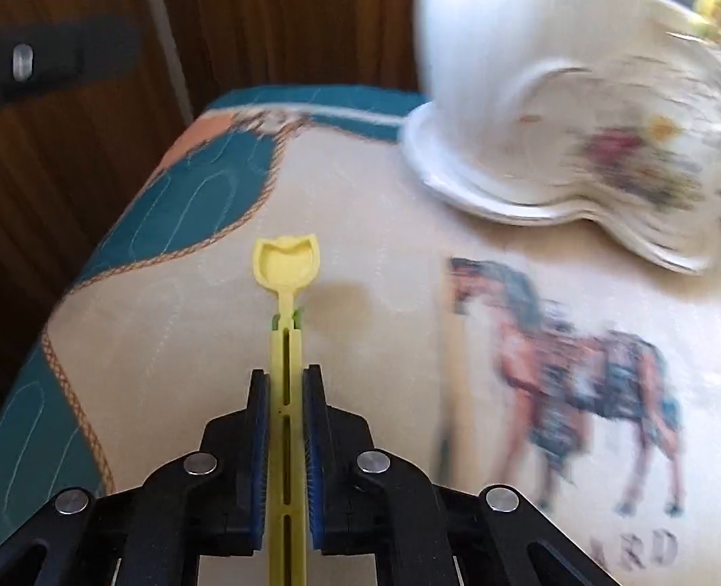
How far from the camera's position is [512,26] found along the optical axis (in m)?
0.107

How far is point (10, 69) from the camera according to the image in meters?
0.055

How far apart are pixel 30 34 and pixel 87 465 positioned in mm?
137

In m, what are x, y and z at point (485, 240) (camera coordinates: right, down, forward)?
(0.057, -0.023, 0.184)

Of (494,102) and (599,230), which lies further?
(599,230)

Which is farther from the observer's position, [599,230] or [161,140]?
[161,140]

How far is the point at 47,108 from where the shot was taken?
29.3 cm

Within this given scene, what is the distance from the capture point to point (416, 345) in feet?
0.509

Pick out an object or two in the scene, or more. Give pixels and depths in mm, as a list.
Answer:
- white ceramic holder (519,34): 108 mm
- yellow plastic spoon (285,266): 163 mm

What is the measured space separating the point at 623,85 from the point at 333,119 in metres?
0.164

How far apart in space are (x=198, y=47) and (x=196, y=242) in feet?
1.382

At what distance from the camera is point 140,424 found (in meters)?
0.129

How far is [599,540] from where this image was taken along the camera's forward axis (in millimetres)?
111

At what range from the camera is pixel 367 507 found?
7.3 cm

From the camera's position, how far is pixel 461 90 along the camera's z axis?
14.0 cm

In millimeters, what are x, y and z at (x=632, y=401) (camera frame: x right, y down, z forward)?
(114, 44, 142)

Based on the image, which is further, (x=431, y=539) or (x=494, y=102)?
(x=494, y=102)

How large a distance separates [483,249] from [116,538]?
171 millimetres
